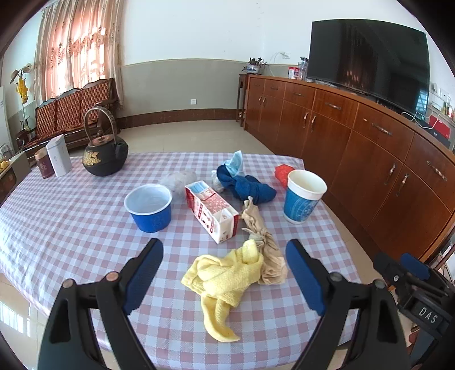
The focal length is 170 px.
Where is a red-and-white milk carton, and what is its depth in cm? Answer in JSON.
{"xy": [211, 211], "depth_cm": 26.0}
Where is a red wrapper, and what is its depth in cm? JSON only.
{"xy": [283, 173], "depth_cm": 36.9}
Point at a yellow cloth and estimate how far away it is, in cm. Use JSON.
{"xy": [225, 280], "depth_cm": 17.4}
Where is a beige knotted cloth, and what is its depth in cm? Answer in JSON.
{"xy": [263, 244], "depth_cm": 23.6}
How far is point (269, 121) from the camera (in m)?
1.613
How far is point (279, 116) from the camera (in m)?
1.441
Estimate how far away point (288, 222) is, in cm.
31.3
